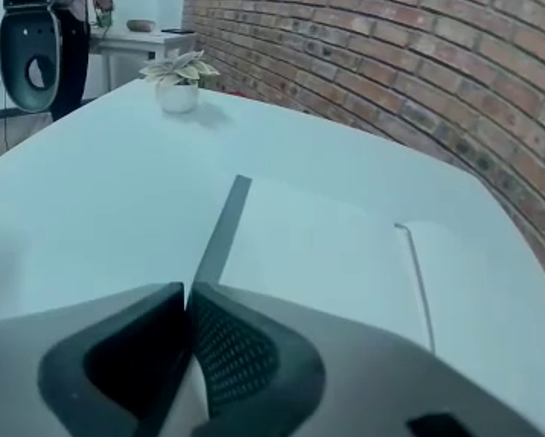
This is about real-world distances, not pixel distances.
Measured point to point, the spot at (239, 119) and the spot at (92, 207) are 0.24m apart.
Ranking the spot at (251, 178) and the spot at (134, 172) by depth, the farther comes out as the spot at (251, 178).
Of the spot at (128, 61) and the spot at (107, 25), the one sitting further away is the spot at (128, 61).
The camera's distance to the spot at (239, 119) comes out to 0.31m.
